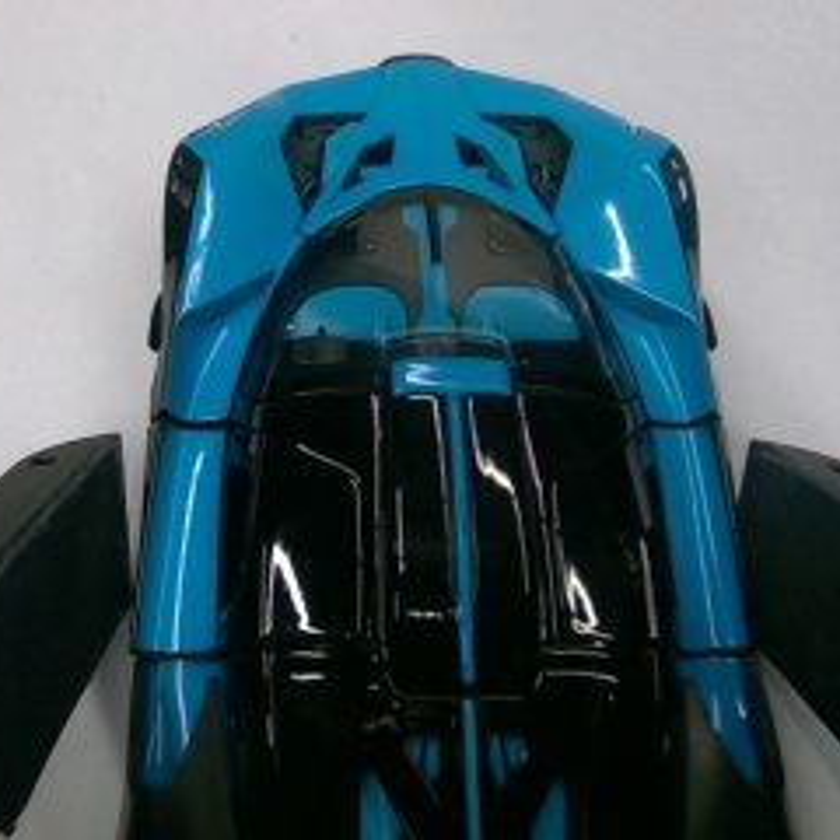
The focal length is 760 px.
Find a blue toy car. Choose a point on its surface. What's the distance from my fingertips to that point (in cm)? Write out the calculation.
Where the fingertips would meet: pixel (412, 464), depth ≈ 11.2 cm
Blue toy car: pixel (442, 642), depth ≈ 6.7 cm
Forward = object depth - fingertip depth = 6.7 - 11.2 = -4.5 cm
Right of the fingertips ≈ -0.1 cm
Down from the fingertips ≈ 1.3 cm
Total distance = √(forward² + right² + down²) = √((-4.5)² + (-0.1)² + 1.3²) = 4.7 cm
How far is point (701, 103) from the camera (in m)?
0.130
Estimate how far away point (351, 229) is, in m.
0.082
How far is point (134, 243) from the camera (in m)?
0.120
